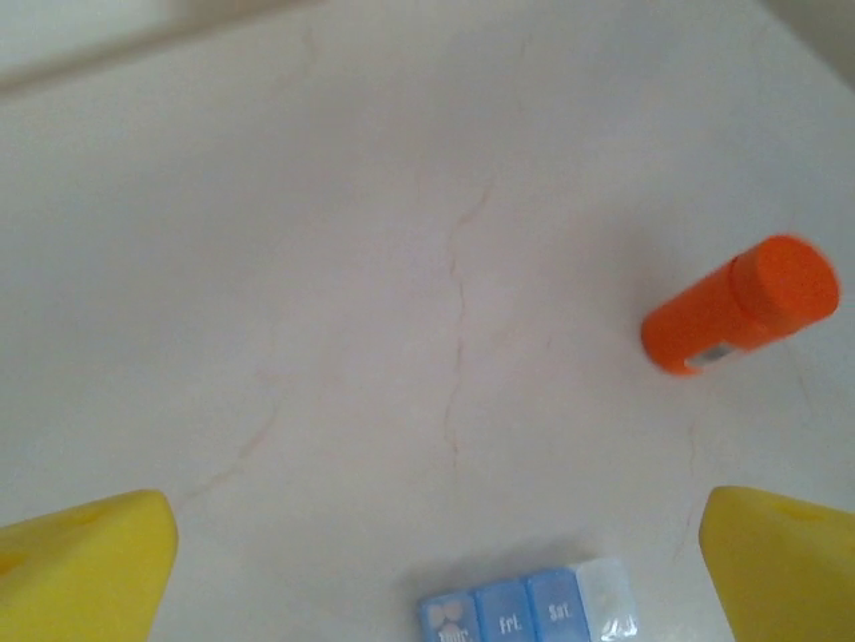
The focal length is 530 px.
Q1. Reply with right or left: which side of the bottle is the blue box located at x=524, y=617 on in the image?
A1. left

Q2. Is the width of the bottle under 1 inch? Answer yes or no.
A2. no

Q3. Quick one: in the image, is the bottle down or up from the blue box located at x=524, y=617?
A3. up

